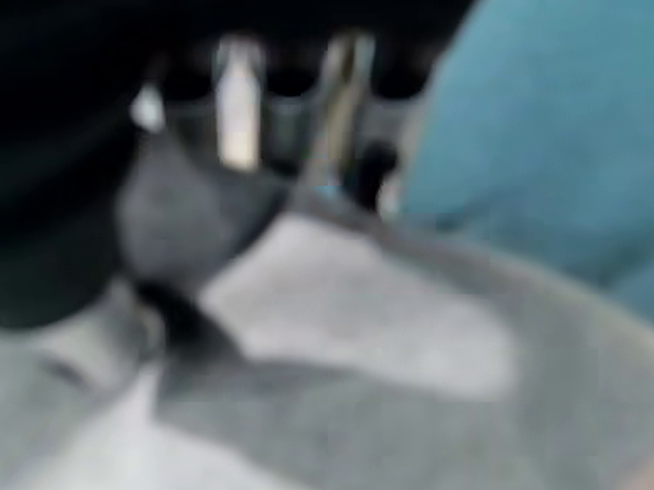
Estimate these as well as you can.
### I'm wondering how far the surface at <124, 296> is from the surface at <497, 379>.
About 0.080 m.

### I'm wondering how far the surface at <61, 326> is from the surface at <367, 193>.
About 0.098 m.

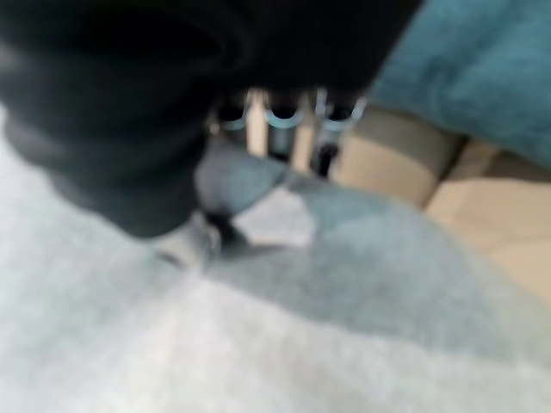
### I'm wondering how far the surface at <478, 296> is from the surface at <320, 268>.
About 0.060 m.

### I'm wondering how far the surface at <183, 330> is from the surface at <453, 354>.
About 0.094 m.

